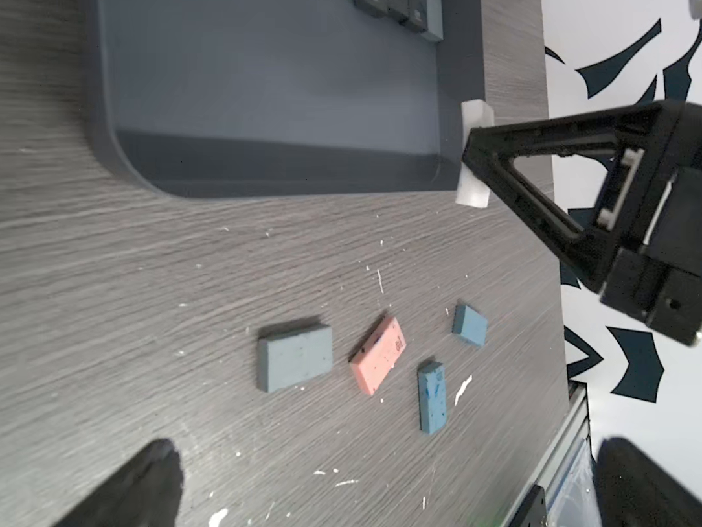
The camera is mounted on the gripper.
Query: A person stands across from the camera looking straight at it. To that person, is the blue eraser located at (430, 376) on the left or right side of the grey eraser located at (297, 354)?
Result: left
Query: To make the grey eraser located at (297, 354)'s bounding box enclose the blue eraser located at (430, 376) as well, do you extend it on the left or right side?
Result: right
